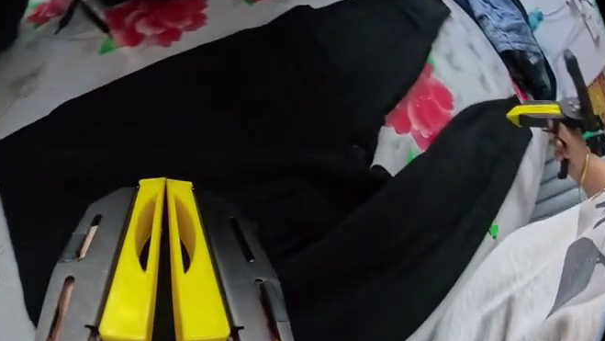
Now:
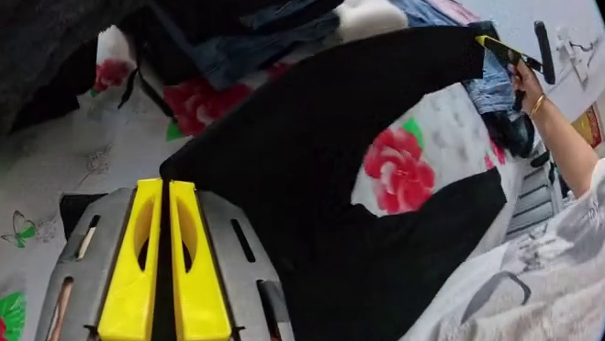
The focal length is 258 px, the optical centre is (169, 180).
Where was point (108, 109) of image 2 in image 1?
[46, 37]
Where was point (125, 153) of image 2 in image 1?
[54, 74]
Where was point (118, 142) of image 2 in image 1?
[50, 65]
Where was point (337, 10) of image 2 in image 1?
out of view
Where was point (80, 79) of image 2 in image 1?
[12, 8]
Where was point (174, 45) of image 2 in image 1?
out of view
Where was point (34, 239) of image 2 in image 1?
out of view
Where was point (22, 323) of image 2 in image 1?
out of view
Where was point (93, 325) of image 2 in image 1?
on the gripper
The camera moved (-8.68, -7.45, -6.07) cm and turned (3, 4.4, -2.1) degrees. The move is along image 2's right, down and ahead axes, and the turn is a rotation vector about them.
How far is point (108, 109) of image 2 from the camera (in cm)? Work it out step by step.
Match in image 1: (46, 37)
Lens distortion: too large to triangulate
Depth ≈ 33.0 cm
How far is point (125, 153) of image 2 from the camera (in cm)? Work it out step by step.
Match in image 1: (54, 74)
Lens distortion: too large to triangulate
Depth ≈ 30.8 cm
